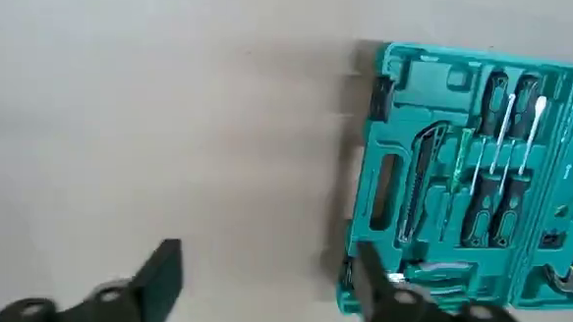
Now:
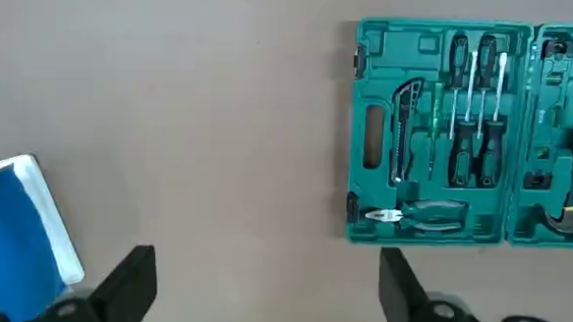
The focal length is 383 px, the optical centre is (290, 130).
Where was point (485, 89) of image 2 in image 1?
[515, 139]
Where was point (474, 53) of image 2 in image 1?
[511, 96]
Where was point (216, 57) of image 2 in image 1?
[183, 75]
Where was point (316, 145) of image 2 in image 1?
[310, 196]
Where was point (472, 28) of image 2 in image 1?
[513, 66]
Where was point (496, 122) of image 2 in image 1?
[522, 176]
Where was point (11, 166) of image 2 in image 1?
out of view
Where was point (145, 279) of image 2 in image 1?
on the gripper
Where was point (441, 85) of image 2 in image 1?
[470, 132]
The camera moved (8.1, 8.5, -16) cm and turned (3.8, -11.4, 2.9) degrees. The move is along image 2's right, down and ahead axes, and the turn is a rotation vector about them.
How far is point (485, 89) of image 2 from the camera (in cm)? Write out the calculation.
Match in image 1: (515, 139)
Lens distortion: small
Without the rotation = (515, 139) rotated by (-3.8, 11.4, -2.9) degrees = (635, 153)
Disparity in x = 635 - 485 = 150 px
Pixels from centre = 635 - 290 = 345 px
Depth = (focal length × move right - pixels from centre × move ahead) / disparity = (383 × 8.1 - 345 × (-16)) / 150 = (3102.3 - (-5520)) / 150 = 8622.3 / 150 = 57.5 cm
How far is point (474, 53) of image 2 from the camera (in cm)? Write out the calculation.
Match in image 1: (511, 96)
Lens distortion: small
Without the rotation = (511, 96) rotated by (-3.8, 11.4, -2.9) degrees = (624, 103)
Disparity in x = 624 - 474 = 150 px
Pixels from centre = 624 - 290 = 334 px
Depth = (focal length × move right - pixels from centre × move ahead) / disparity = (383 × 8.1 - 334 × (-16)) / 150 = (3102.3 - (-5344)) / 150 = 8446.3 / 150 = 56.3 cm
